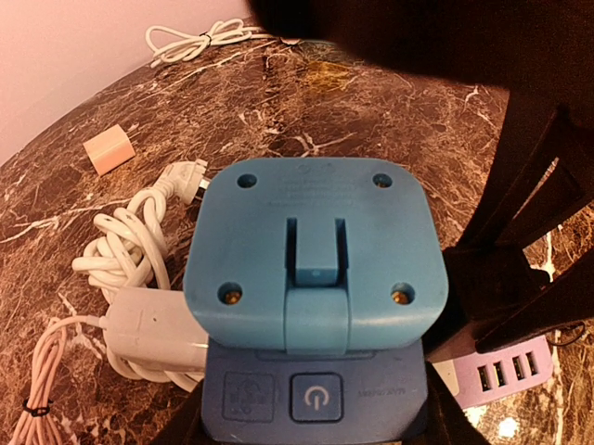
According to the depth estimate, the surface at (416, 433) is 63 mm from the camera.
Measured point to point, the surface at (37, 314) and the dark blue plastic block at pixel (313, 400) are 223 mm apart.
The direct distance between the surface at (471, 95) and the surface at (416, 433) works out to 408 mm.
